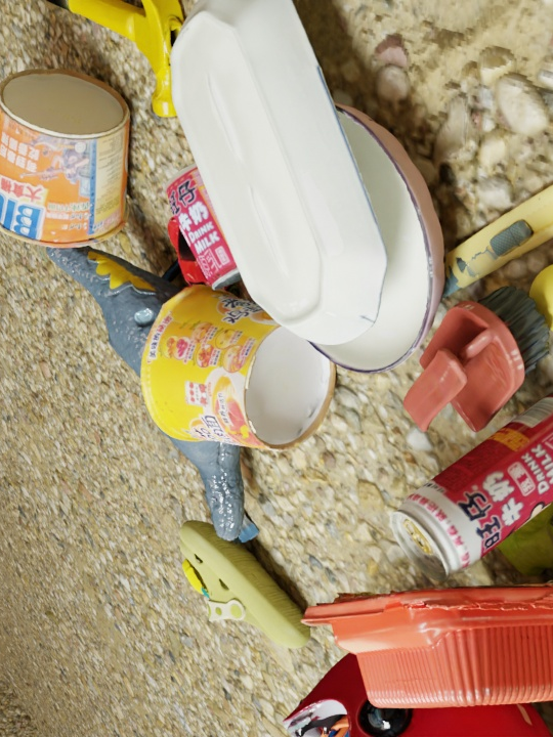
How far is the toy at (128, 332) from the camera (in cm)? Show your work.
Opposite edges: (72, 248), (251, 539)
Actual size parallel to the image plane ~ 33.2 cm
Size in pixels = sqrt((251 - 72)**2 + (539 - 248)**2) = 342 px
Focal length ~ 940 px
Distance = focal length * actual size / size in pixels = 940 * 33.2 / 342 = 91.3 cm
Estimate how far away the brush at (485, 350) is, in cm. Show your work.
Opposite edges: (527, 294), (419, 428)
Actual size parallel to the image plane ~ 10.4 cm
Size in pixels = sqrt((527 - 419)**2 + (428 - 294)**2) = 172 px
Distance = focal length * actual size / size in pixels = 940 * 10.4 / 172 = 56.8 cm
